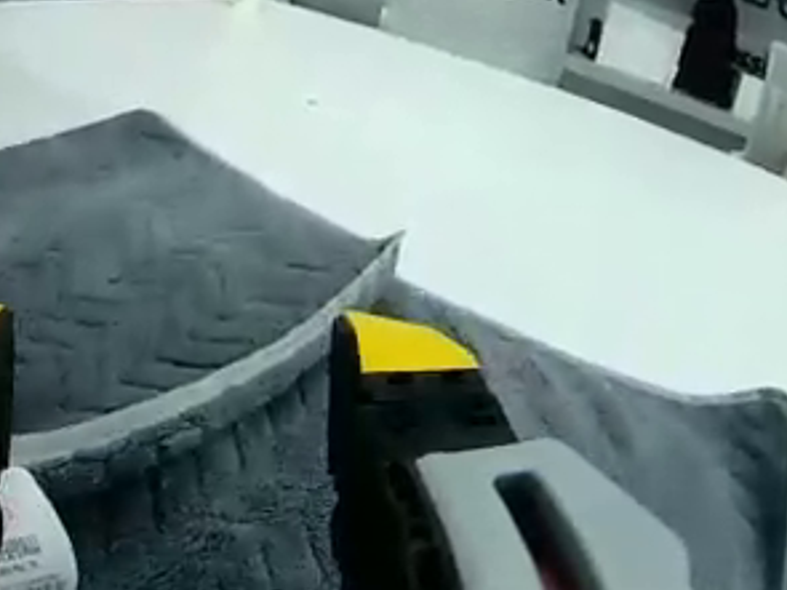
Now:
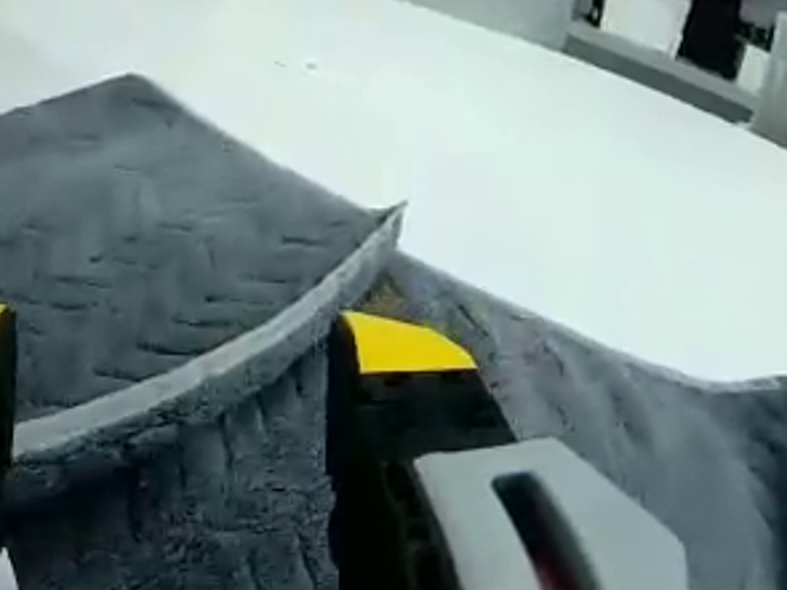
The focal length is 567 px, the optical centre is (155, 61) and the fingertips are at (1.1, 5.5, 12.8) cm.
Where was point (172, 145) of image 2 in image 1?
[181, 177]
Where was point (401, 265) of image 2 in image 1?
[398, 290]
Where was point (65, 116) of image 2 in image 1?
[81, 148]
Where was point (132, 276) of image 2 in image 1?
[149, 297]
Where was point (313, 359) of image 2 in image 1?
[316, 371]
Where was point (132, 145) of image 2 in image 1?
[144, 176]
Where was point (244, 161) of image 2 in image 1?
[248, 192]
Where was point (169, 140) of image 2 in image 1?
[178, 171]
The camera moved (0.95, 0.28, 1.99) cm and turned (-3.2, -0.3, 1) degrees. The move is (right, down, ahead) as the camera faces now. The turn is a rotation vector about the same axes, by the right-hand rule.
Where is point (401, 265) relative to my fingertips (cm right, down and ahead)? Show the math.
Match in image 1: (398, 290)
Lens distortion: too large to triangulate
Estimated depth ≈ 24.2 cm
Right of the camera ≈ 11.8 cm
Down from the camera ≈ 9.8 cm
Offset = (right, down, depth) − fingertips = (11.8, 9.8, 24.2) − (1.1, 5.5, 12.8) = (10.7, 4.3, 11.4) cm
Between the fingers? no
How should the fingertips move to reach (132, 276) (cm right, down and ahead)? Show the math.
Match in image 1: (149, 297)
Lens distortion: small
With the camera's turn undone = (149, 297) rotated by (3.2, 0.3, -1) degrees = (156, 261)
Parallax in x = 156 − 132 = 24 px
Pixels from centre = 156 − 155 = 1 px
Depth = (focal length × move right − pixels from centre × move ahead) / parallax = (567 × 0.95 − 1 × 1.99) / 24 = (538.65 − 1.99) / 24 = 536.66 / 24 = 22.4 cm
Right of the camera ≈ -1.0 cm
Down from the camera ≈ 9.0 cm
Offset = (right, down, depth) − fingertips = (-1.0, 9.0, 22.4) − (1.1, 5.5, 12.8) = (-2.1, 3.5, 9.6) cm
Between the fingers? no
